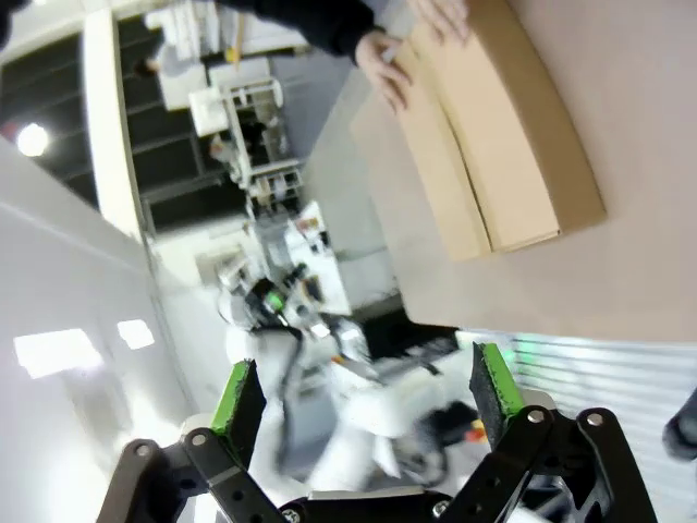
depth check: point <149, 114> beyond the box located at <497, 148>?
yes
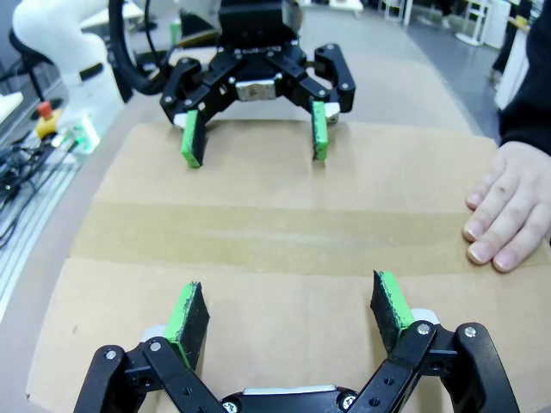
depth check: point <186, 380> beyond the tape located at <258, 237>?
no
